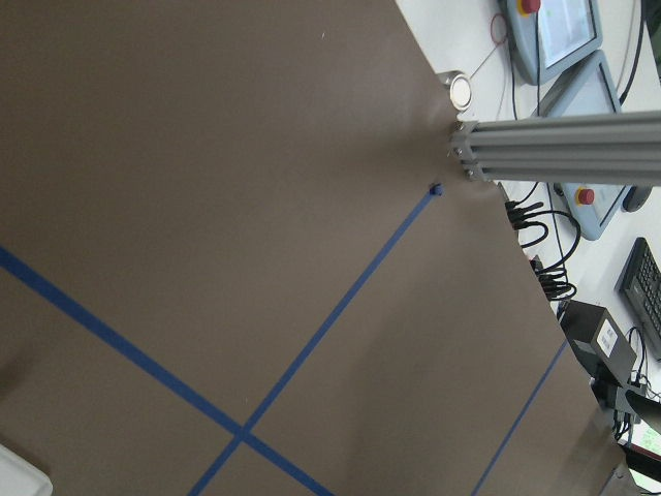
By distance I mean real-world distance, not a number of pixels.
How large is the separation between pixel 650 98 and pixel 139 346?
1148 millimetres

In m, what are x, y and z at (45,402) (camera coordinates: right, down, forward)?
(-0.199, 0.106, 0.335)

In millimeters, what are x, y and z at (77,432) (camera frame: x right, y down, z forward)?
(-185, 133, 350)

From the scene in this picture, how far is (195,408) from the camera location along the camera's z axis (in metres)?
0.403

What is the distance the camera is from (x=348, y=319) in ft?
1.604

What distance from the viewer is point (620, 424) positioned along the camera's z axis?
1071mm

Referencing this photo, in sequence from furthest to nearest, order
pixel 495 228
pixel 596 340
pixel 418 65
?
1. pixel 596 340
2. pixel 495 228
3. pixel 418 65

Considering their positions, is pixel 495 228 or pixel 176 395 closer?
pixel 176 395

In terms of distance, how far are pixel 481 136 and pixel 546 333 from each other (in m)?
0.375

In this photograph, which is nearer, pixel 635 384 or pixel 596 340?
pixel 596 340

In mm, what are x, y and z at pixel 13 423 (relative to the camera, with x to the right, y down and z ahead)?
(-216, 117, 325)

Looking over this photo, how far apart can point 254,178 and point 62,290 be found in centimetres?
16.7

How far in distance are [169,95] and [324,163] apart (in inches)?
5.83

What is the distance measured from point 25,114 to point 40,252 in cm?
8.9

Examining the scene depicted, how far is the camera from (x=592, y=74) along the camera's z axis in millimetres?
836

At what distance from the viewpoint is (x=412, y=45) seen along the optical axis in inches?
19.13

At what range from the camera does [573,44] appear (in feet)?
2.581

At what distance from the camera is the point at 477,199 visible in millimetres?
583

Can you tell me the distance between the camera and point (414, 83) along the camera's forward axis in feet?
1.623

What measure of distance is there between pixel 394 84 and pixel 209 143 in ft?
0.674

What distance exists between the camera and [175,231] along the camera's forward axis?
37.2 cm

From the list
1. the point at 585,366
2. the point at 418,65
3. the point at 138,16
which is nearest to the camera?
the point at 138,16

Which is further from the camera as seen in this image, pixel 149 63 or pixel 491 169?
pixel 491 169
